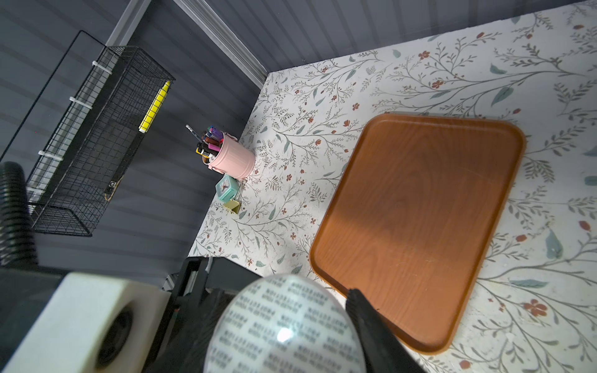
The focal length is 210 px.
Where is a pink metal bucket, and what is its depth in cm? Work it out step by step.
Pixel: (233, 162)
Edges: (219, 151), (251, 170)
Apparent size = √((251 − 219)² + (170 − 151)²) = 37 px
Actual size ≈ 10.5 cm
Distance = focal length × actual size ÷ apparent size = 210 × 10.5 ÷ 37 = 59.6 cm
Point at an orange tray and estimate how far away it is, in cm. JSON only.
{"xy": [403, 238], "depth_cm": 31.3}
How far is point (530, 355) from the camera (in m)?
0.21
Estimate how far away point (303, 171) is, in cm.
48.8
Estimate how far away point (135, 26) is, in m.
0.51
